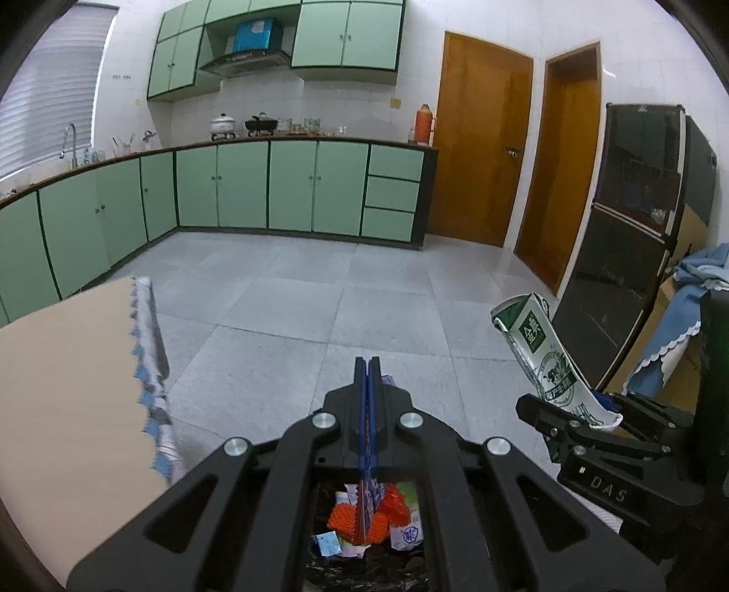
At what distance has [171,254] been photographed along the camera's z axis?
5.388 ft

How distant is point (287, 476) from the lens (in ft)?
0.185

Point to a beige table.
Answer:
(67, 386)

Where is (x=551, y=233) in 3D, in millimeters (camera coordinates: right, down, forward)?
(1595, -566, 2006)

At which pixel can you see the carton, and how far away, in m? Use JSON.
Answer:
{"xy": [538, 347], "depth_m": 0.165}

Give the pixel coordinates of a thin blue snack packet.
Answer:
[366,437]

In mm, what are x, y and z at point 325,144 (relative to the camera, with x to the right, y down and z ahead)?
(-292, -1067, 1706)

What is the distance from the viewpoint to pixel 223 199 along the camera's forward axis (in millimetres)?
1921

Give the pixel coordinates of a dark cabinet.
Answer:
[639, 228]

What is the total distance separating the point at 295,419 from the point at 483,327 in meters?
0.945

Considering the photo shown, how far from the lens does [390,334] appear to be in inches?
45.49

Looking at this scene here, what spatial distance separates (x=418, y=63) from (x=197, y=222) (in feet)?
7.770

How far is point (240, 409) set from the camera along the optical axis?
2.420ft

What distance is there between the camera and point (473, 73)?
1.763 meters

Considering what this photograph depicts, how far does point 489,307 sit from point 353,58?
6.316 feet

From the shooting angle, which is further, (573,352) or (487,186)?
(487,186)

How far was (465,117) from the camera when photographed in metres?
1.993

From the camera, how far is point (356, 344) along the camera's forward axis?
3.549 feet

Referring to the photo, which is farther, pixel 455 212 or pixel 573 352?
pixel 455 212

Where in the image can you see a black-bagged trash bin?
[364, 569]

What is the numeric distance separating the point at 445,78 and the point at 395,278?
1896 mm

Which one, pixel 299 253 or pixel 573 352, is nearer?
pixel 573 352
